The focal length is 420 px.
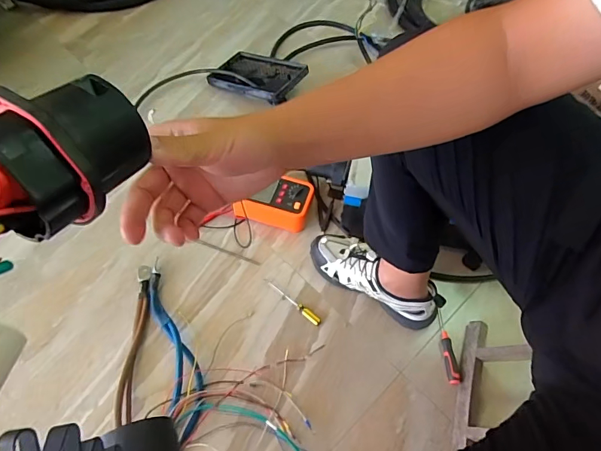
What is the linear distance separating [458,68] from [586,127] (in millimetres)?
180

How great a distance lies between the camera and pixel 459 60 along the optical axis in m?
0.34

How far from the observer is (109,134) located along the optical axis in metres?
0.23

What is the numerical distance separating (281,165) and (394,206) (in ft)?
1.07

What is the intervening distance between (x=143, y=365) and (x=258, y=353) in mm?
203

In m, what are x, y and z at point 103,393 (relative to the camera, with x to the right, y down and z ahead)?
(-0.335, 0.286, 0.731)

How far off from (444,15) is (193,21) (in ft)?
2.90

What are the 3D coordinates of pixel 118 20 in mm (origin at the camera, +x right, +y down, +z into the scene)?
(-613, -692, 1446)

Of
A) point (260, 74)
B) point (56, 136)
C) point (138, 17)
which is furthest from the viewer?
point (138, 17)

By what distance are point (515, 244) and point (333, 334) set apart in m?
0.44

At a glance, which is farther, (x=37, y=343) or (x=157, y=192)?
(x=37, y=343)

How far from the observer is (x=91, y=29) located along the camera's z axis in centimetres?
139.2

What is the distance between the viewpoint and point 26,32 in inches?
51.67

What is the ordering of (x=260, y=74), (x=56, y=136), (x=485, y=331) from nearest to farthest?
(x=56, y=136)
(x=485, y=331)
(x=260, y=74)

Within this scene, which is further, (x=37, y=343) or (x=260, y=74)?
(x=260, y=74)

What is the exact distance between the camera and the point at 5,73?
1276mm

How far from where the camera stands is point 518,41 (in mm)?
320

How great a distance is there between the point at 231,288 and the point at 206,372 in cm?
18.2

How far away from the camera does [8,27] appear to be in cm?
128.7

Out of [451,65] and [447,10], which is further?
[447,10]

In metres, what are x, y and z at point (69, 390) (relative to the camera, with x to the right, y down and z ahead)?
(-0.393, 0.282, 0.735)

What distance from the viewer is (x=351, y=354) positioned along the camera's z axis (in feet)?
2.57

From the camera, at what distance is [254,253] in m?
0.91
